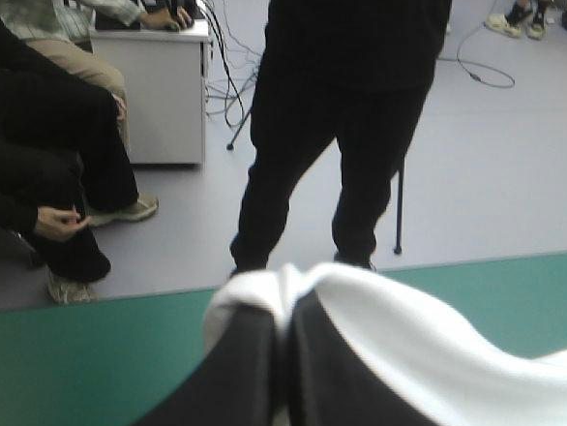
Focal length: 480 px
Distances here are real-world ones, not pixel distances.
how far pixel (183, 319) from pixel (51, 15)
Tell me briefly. Somewhere around 130 centimetres.
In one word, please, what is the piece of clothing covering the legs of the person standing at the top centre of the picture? Trousers
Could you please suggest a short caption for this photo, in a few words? White fabric above a green surface, people behind
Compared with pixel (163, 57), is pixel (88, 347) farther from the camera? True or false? False
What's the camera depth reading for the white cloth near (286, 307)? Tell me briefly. 10 centimetres from the camera.
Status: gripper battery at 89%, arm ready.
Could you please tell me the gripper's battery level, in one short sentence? The gripper battery is at 89%.
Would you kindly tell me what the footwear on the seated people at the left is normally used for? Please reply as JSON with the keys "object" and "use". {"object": "shoes", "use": "protecting the feet while walking"}
